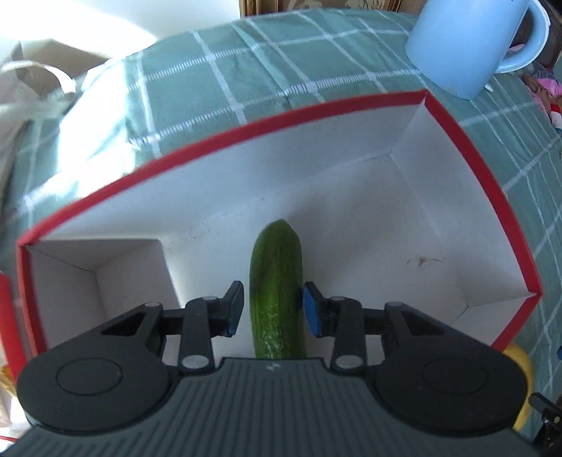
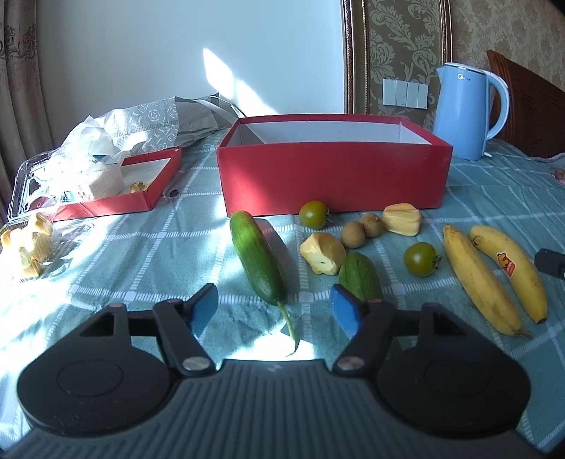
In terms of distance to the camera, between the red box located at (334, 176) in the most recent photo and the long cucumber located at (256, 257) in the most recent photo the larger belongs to the red box.
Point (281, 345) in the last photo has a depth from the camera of 19 cm.
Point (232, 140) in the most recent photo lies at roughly 37 cm from the camera.
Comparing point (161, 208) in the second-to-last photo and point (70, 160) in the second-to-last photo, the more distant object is point (70, 160) in the second-to-last photo.
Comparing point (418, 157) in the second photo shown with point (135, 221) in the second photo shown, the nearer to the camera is point (418, 157) in the second photo shown.
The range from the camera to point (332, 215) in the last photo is 34 cm.
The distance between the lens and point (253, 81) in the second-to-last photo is 27 cm.
